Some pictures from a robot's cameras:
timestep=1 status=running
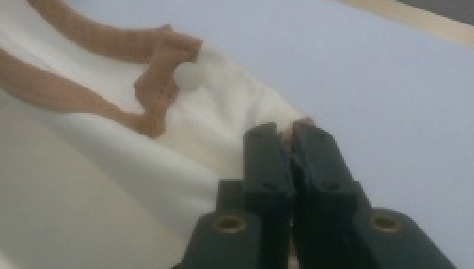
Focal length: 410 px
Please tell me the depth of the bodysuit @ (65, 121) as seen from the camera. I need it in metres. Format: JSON {"estimate_m": 0.154}
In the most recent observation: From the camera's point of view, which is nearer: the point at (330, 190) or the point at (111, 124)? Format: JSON {"estimate": "point at (330, 190)"}
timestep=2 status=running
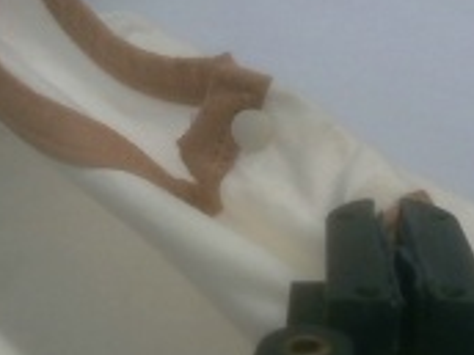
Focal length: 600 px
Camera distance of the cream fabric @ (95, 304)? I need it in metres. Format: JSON {"estimate_m": 0.213}
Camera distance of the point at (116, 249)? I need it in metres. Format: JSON {"estimate_m": 0.232}
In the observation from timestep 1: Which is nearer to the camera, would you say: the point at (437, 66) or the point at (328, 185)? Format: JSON {"estimate": "point at (328, 185)"}
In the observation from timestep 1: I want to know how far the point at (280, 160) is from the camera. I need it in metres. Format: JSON {"estimate_m": 0.091}
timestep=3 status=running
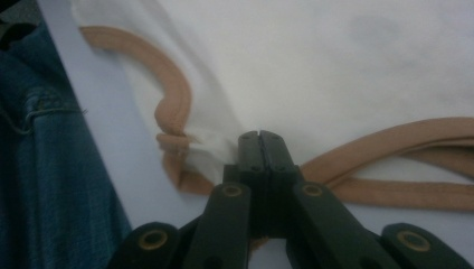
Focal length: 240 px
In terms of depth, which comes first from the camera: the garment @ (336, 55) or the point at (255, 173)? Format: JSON {"estimate": "point at (255, 173)"}
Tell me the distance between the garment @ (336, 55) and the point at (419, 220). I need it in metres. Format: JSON {"estimate_m": 0.084}
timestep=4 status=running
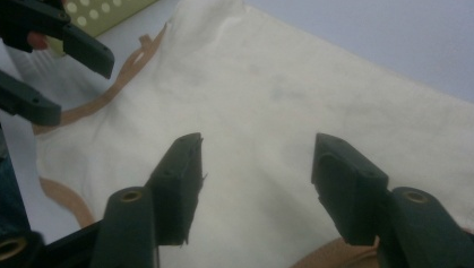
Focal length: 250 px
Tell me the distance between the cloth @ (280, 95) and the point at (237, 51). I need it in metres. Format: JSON {"estimate_m": 0.069}
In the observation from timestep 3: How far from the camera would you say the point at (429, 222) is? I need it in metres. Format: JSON {"estimate_m": 0.099}
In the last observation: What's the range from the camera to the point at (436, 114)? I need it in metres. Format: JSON {"estimate_m": 0.156}
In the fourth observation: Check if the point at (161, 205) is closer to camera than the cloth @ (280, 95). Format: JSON {"estimate": true}
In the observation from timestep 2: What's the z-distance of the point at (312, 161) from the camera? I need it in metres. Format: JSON {"estimate_m": 0.173}
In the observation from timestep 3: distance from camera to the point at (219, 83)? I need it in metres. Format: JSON {"estimate_m": 0.133}
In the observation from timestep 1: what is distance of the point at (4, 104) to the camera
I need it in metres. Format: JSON {"estimate_m": 0.270}
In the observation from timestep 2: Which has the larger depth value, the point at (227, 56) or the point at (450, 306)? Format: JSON {"estimate": "point at (227, 56)"}
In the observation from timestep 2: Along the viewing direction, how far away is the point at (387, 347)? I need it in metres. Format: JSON {"estimate_m": 0.075}
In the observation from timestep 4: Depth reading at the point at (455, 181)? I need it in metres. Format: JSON {"estimate_m": 0.133}
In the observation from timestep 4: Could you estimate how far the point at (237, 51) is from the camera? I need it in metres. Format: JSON {"estimate_m": 0.226}
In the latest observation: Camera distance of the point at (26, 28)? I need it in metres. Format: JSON {"estimate_m": 0.179}
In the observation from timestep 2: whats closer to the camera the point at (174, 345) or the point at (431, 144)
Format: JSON {"estimate": "point at (174, 345)"}
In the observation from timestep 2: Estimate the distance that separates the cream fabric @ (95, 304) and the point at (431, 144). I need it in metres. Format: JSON {"estimate_m": 0.160}
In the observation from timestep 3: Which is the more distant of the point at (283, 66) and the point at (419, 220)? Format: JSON {"estimate": "point at (283, 66)"}
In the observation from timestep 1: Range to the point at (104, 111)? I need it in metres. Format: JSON {"estimate_m": 0.159}
